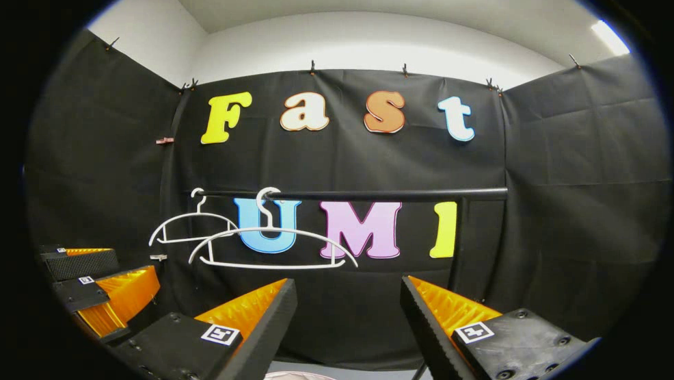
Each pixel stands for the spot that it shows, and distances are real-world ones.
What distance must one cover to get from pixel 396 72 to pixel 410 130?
41.8cm

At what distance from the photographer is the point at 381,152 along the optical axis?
3.271 ft

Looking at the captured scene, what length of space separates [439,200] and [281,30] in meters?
1.696

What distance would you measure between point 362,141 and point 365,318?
101.1cm

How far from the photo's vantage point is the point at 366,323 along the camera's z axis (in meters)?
0.935

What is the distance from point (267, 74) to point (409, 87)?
811 mm

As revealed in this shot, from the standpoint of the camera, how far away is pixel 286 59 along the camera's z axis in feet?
3.712

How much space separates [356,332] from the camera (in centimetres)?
93.5

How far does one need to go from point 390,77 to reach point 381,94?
15.0 cm

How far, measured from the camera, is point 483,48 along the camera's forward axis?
3.570ft

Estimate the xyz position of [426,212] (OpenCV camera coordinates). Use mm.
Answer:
(411, 121, 948)

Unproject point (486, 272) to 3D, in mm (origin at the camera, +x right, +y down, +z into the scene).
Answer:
(784, 505, 887)

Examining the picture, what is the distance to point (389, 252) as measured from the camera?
3.095ft

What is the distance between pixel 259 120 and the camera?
1035mm

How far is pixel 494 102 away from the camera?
96.3 centimetres

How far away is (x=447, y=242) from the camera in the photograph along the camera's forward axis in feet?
3.036

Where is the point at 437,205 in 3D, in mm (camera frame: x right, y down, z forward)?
(469, 82, 944)

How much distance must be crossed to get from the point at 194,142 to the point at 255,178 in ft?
1.528
